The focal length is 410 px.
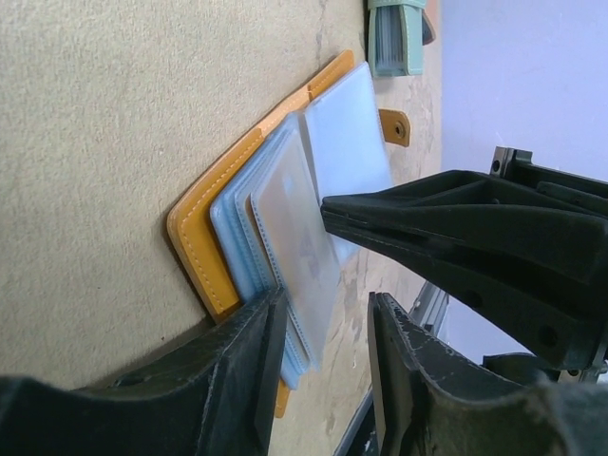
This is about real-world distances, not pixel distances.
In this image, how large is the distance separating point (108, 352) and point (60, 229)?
0.03m

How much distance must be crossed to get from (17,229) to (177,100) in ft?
0.18

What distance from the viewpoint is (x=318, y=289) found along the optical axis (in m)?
0.19

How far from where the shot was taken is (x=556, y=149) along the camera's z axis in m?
0.57

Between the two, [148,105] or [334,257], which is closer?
[148,105]

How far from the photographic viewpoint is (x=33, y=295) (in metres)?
0.09

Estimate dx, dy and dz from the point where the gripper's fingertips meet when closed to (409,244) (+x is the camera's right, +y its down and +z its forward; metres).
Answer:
(0.039, -0.018, 0.029)

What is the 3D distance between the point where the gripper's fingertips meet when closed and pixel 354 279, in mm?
123

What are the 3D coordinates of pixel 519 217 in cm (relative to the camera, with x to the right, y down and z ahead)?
(8.0, -0.4, 14.4)

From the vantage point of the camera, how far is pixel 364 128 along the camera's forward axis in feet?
0.78

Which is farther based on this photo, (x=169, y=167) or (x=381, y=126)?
(x=381, y=126)

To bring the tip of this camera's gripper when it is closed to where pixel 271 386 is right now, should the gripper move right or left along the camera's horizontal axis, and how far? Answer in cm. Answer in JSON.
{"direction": "left", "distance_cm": 1.8}

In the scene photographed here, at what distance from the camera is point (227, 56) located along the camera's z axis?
0.14 m

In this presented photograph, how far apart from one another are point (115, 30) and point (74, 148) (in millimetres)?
31

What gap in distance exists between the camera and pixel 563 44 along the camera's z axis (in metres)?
0.54

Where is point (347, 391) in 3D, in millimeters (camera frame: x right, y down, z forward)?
(29, 107, 265)

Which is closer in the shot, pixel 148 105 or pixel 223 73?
pixel 148 105

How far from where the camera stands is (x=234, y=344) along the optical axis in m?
0.09

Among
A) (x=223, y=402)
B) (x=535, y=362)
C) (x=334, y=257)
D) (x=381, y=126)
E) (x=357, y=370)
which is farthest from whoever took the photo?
(x=535, y=362)

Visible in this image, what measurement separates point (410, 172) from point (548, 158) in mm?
307

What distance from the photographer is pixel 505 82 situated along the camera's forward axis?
1.903ft

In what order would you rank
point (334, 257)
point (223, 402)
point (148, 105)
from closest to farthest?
point (223, 402), point (148, 105), point (334, 257)

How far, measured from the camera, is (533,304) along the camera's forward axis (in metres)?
0.14

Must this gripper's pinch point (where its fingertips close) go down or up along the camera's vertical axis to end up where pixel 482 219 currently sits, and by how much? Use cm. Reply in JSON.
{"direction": "up", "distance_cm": 2.8}

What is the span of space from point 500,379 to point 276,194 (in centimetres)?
10.2

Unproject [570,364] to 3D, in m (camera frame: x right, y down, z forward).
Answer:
(0.094, 0.048, 0.134)

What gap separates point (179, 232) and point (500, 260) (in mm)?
122
